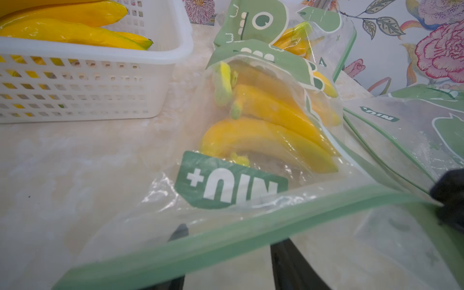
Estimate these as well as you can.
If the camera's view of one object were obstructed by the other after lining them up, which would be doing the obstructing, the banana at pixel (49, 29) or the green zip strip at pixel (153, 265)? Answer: The green zip strip.
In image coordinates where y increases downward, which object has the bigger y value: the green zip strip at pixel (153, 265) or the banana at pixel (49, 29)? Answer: The green zip strip.
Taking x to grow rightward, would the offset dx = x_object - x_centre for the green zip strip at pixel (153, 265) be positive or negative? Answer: Negative.
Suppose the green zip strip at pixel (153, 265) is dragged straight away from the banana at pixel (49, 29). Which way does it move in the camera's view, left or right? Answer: Right.
